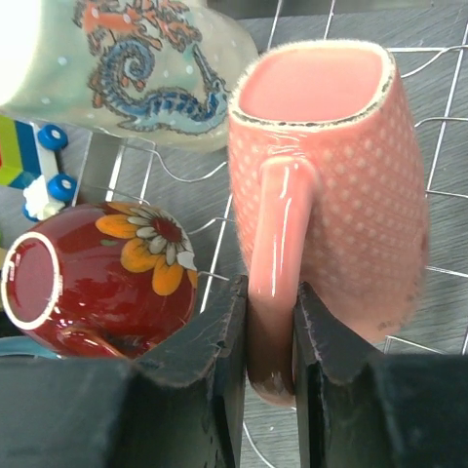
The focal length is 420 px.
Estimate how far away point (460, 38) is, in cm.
26.1
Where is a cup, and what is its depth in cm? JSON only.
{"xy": [325, 155], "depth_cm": 11.7}
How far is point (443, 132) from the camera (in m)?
0.26
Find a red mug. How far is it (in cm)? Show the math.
Position in the image: (98, 282)
Edge pixels: (2, 277), (196, 281)
Size in pixels = √((196 - 2)² + (281 - 277)²) = 194 px
Physical size ≈ 11.4 cm
Depth = focal length × physical size / size in pixels = 420 × 11.4 / 194 = 24.7 cm
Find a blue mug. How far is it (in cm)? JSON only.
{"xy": [12, 345], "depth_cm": 27.7}
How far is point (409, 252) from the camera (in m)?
0.14
